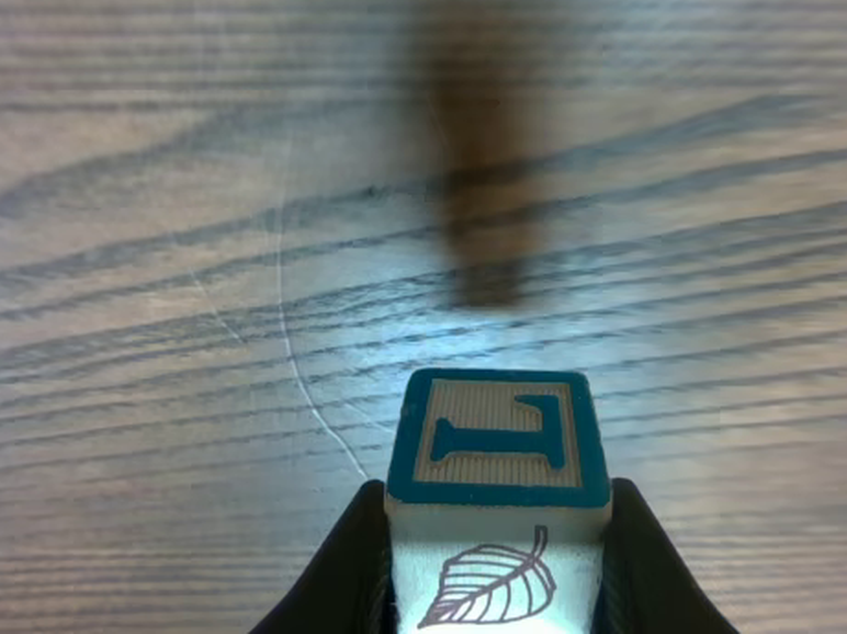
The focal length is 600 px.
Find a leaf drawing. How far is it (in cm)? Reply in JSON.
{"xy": [495, 577], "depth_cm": 8.4}
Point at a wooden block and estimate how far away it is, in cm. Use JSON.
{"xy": [498, 489], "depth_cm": 8.2}
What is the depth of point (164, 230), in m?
0.125
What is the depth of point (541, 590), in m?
0.084
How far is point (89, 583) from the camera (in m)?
0.176
